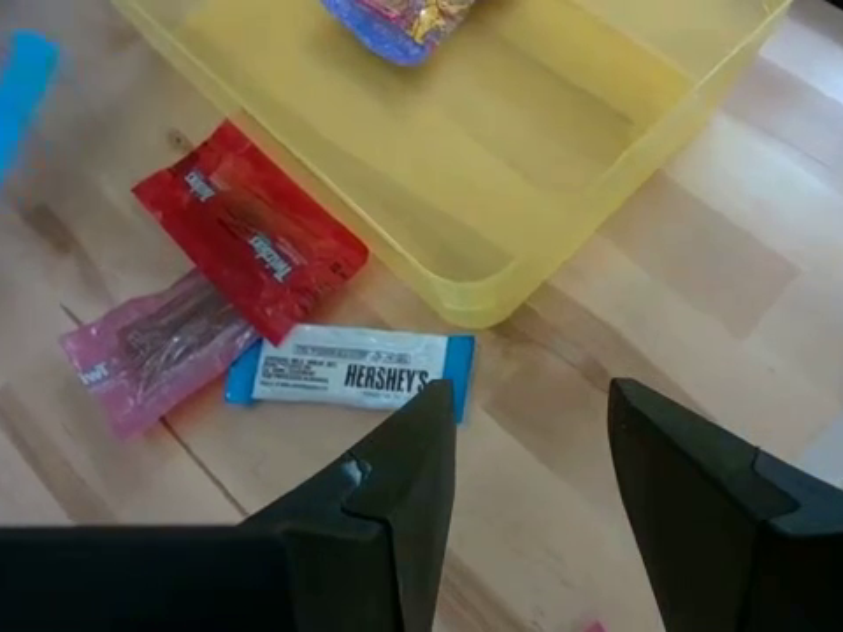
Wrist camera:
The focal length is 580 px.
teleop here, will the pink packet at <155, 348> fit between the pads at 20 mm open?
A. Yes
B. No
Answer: B. No
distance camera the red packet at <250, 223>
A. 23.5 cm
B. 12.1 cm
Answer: A. 23.5 cm
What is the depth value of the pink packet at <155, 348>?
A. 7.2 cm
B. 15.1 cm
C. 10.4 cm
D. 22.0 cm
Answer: D. 22.0 cm
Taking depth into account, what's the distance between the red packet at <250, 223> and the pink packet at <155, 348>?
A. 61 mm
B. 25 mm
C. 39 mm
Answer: A. 61 mm
